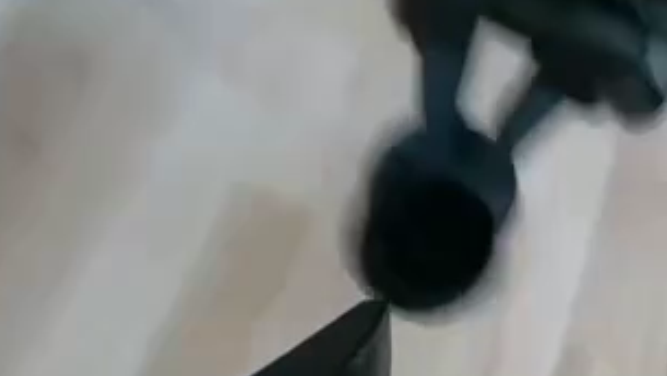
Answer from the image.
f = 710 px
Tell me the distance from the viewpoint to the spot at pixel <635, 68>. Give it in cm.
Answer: 18.4
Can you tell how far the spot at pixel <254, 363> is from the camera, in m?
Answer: 0.392
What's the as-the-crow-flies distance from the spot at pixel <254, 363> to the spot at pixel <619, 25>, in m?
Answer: 0.277
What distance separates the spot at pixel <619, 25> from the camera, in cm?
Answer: 18.5
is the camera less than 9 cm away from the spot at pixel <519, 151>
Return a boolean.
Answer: false
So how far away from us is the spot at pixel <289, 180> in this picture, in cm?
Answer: 42.3
